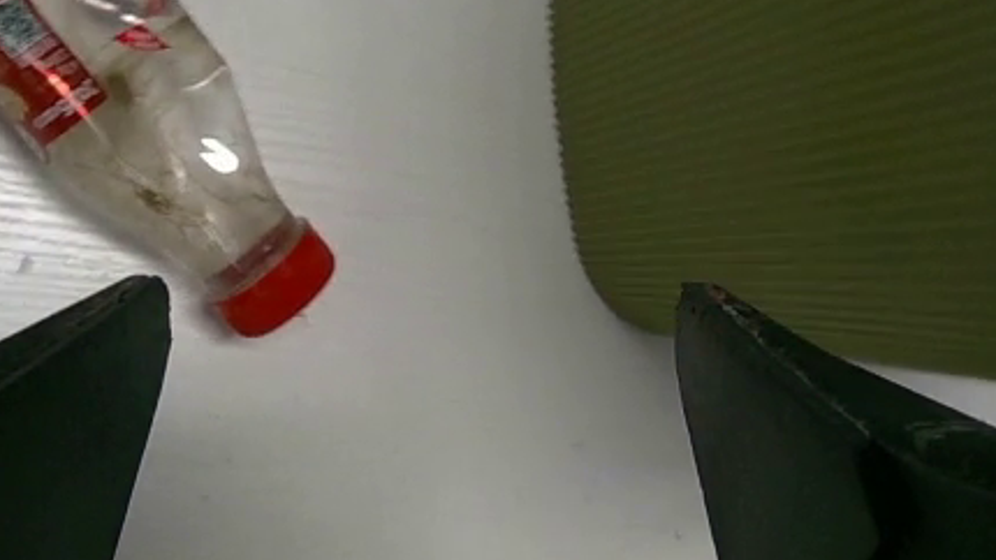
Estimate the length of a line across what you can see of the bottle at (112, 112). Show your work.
True size ≈ 5.9 cm
Edges: (47, 168), (202, 35)
Size in the image = sqrt((202 - 47)^2 + (168 - 35)^2) = 204 px
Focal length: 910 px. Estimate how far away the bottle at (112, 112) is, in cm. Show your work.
Distance = focal length * true size / size in the image = 910 * 5.9 / 204 = 26.3 cm
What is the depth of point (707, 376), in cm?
13.0
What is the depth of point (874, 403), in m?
0.091
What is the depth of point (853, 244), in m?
0.259
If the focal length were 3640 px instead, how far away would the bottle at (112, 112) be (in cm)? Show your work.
Distance = focal length * true size / size in the image = 3640 * 5.9 / 204 = 105.3 cm
